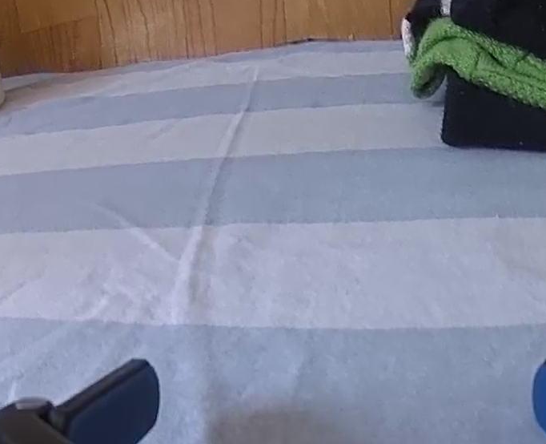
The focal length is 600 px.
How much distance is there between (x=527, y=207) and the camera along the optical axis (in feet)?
0.703

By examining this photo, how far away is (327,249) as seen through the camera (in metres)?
0.216

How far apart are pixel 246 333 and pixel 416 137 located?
14.2 cm

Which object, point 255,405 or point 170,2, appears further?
point 170,2

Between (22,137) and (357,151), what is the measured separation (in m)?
0.234

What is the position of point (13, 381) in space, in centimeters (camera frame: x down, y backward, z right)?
(5.2, -18.3, -8.9)

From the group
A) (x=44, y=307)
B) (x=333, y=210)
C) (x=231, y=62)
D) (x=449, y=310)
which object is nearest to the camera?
(x=449, y=310)

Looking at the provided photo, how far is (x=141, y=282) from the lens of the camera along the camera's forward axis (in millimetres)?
218

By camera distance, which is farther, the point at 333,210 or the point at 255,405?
the point at 333,210

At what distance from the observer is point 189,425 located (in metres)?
0.158

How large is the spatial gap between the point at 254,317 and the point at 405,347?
5.0cm

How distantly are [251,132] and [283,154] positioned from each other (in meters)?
0.036

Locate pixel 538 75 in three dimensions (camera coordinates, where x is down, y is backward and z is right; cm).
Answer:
(-6.7, -24.4, 11.8)

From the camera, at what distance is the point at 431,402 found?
0.149 m

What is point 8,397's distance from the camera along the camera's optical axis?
0.580 ft

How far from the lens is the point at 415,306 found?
0.596 ft

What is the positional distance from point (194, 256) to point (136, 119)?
0.170 m

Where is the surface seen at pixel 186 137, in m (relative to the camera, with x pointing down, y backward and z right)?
(-0.046, -0.325, -0.048)

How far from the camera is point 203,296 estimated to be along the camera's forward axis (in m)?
0.205

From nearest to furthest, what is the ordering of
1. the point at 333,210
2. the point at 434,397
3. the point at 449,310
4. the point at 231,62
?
the point at 434,397 → the point at 449,310 → the point at 333,210 → the point at 231,62

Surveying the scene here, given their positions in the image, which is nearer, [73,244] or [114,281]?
[114,281]

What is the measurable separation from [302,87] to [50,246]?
0.187m

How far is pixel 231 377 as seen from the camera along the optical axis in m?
0.171
